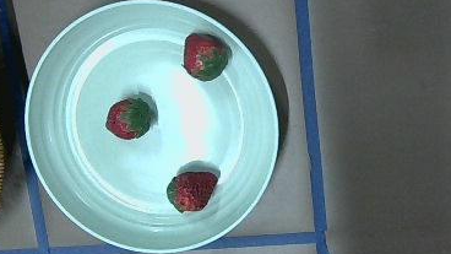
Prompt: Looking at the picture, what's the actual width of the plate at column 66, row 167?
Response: 7.8in

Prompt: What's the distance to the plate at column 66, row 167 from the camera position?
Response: 18.3in

